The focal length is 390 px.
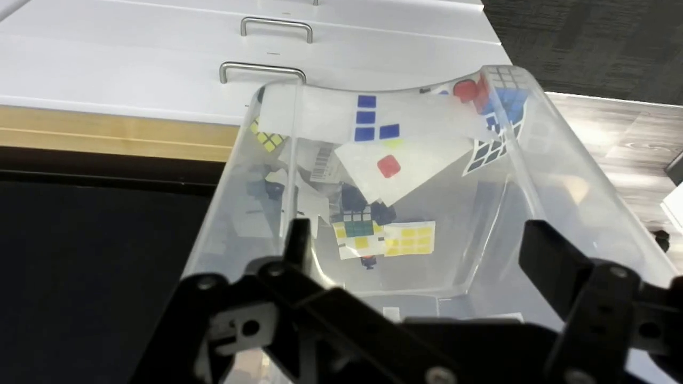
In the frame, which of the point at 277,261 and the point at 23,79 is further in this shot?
the point at 23,79

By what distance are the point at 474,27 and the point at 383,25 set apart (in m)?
0.18

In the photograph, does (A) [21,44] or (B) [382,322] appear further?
(A) [21,44]

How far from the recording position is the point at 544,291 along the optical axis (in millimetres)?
143

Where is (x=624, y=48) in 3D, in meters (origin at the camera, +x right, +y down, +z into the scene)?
(0.922, -0.477, 1.288)

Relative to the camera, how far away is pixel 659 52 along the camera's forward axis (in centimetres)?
129.6

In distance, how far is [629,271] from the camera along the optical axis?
11.6 cm

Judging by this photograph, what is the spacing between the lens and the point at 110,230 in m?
0.39

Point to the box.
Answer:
[565,154]

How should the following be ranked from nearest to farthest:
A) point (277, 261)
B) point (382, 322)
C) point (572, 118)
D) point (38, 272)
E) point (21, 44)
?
point (382, 322)
point (277, 261)
point (38, 272)
point (21, 44)
point (572, 118)

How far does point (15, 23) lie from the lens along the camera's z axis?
572 mm

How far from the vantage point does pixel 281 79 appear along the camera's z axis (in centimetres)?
52.5

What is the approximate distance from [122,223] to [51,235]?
0.204 feet

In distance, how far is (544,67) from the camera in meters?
1.34

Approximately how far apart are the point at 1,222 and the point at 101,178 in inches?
3.70

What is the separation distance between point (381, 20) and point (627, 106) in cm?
122.0

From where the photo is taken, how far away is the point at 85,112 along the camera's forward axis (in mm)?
447

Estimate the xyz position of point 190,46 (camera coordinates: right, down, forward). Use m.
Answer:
(-0.225, -0.216, 0.576)
